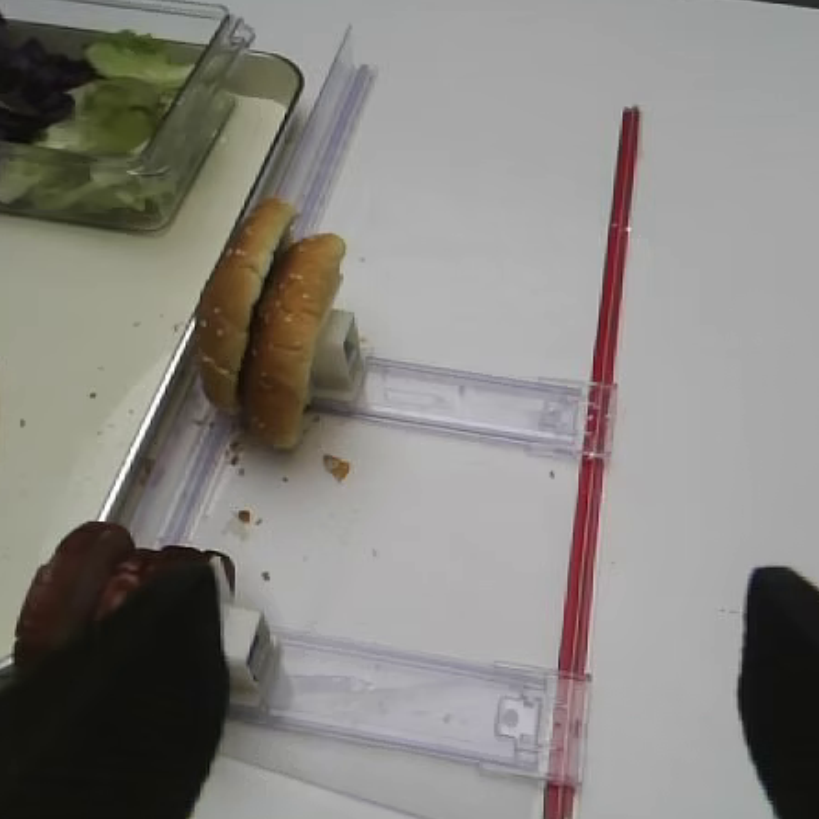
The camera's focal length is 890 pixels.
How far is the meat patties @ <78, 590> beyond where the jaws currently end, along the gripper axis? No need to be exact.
about 13 cm

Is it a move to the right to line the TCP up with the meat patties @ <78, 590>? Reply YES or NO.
NO

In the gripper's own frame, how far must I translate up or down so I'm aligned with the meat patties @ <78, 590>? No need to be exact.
down: 8 cm

